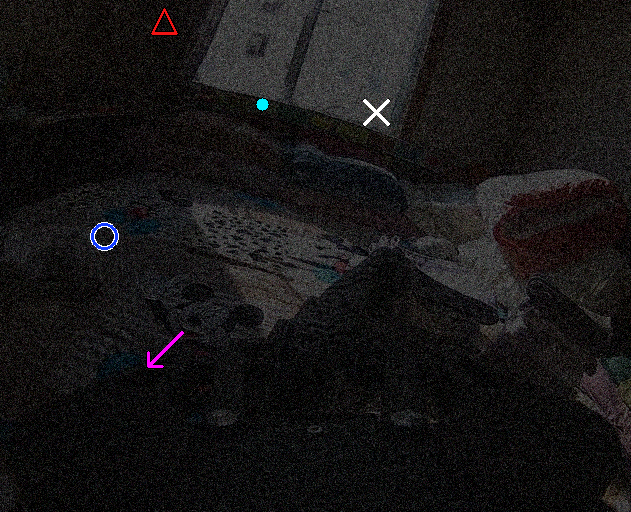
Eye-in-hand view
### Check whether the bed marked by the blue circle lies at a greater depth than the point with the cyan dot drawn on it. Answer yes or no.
no

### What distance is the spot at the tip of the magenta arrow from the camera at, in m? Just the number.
0.08

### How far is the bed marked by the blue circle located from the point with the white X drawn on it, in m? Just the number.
1.63

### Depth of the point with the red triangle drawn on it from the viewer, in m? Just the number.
1.29

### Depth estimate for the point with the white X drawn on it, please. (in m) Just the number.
1.72

